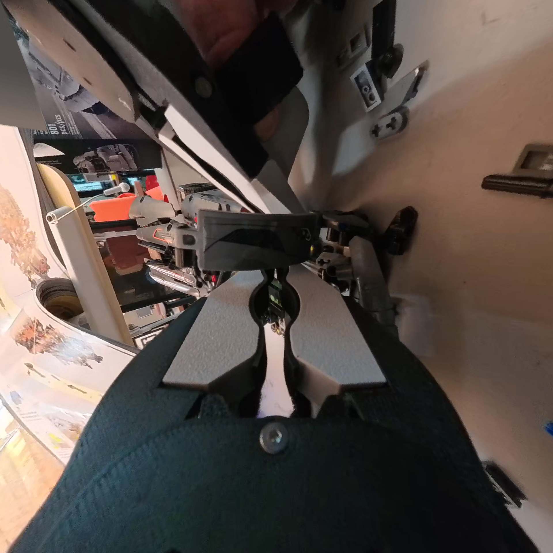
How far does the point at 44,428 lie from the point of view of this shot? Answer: 389 mm
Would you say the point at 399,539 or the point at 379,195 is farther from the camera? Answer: The point at 379,195
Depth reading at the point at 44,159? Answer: 392 mm
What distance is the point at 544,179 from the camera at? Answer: 69 mm
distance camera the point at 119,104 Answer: 109 mm
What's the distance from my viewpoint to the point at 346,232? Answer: 119 mm
